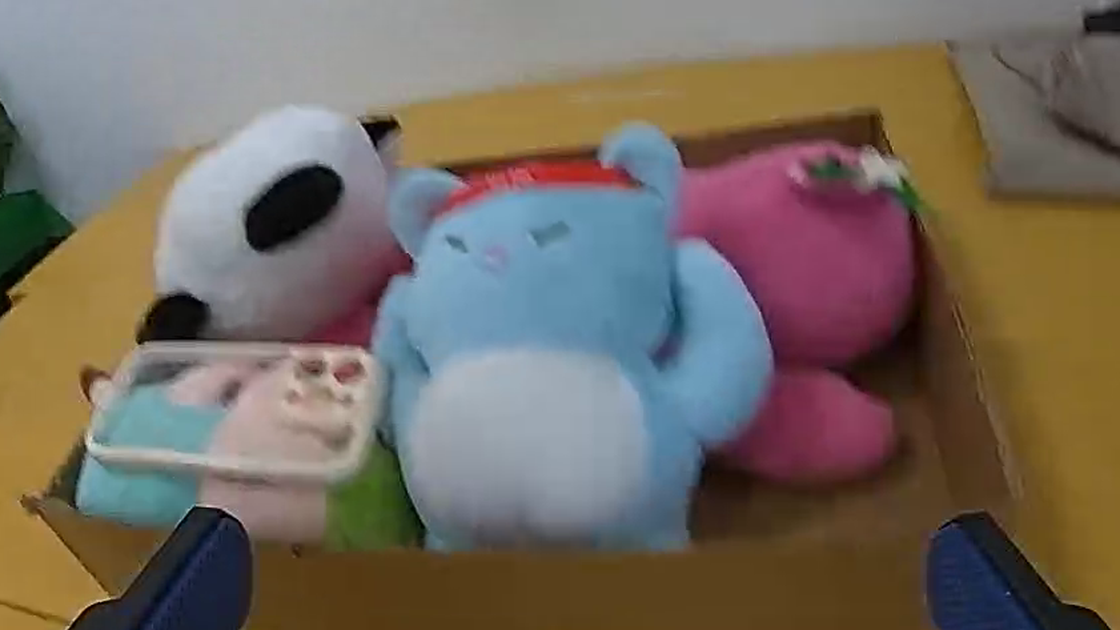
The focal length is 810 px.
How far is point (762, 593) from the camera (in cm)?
27.4
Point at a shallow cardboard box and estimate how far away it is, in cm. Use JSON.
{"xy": [782, 564], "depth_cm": 26.3}
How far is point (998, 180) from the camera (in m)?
0.538
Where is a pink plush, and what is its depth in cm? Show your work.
Pixel: (826, 256)
Edge pixels: (780, 147), (842, 480)
Span in pixels = √((842 − 780)² + (480 − 147)²) = 339 px
Real span ≈ 16.4 cm
Distance = focal length × real span / span in pixels = 810 × 16.4 / 339 = 39.2 cm
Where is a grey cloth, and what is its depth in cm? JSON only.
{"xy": [1084, 119], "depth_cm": 53.1}
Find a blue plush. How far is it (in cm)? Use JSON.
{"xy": [567, 358], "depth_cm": 31.1}
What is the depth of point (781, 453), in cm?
36.2
